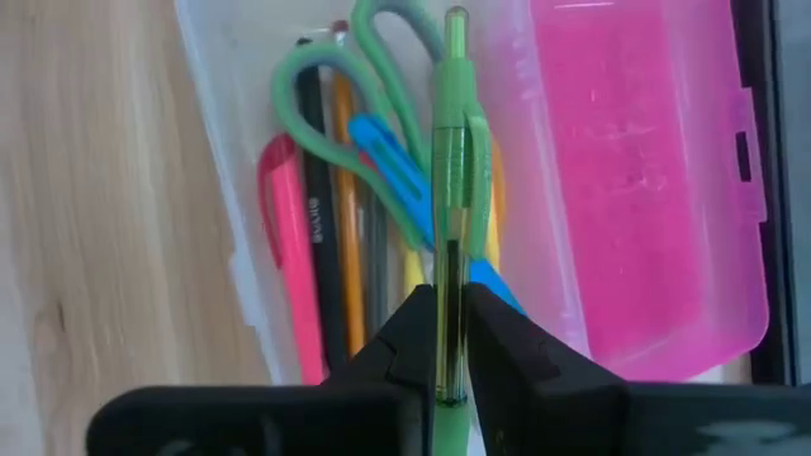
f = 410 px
Distance from the claw tips to the pink marker is estimated at 7.2 cm.
For the arm to point straight at the translucent green pen, its up/down shift in the gripper's own frame is 3.1 cm up.
Given the black pencil at (321, 202) and the green-handled scissors, the closer one to the gripper is the black pencil.
I can touch the orange pencil at (347, 217) with my fingertips by moving 3.4 cm left, 0.3 cm up and 6.2 cm forward.
